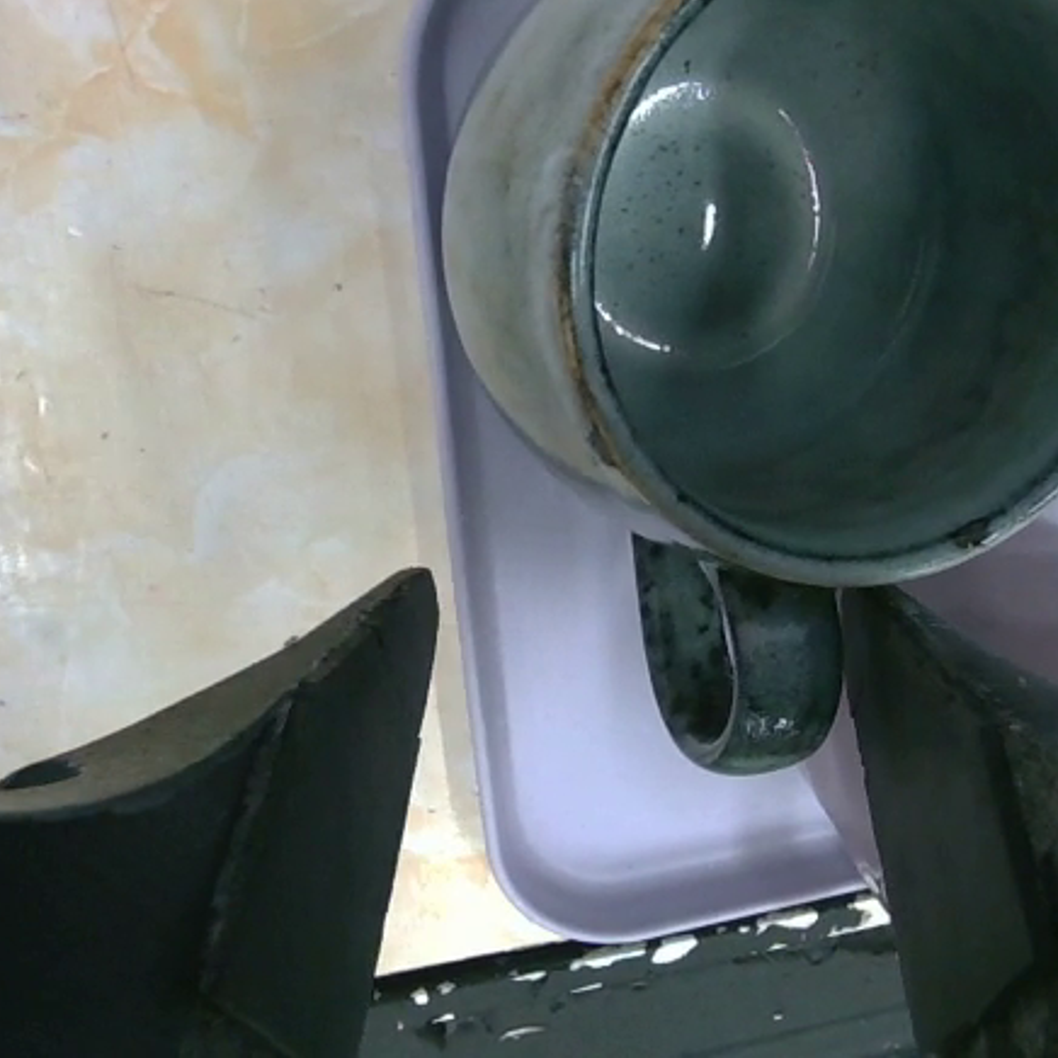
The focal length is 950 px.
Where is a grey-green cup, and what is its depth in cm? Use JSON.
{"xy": [818, 195], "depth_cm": 17.3}
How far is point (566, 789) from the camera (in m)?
0.219
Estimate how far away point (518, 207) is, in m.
0.108
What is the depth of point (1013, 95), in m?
0.128
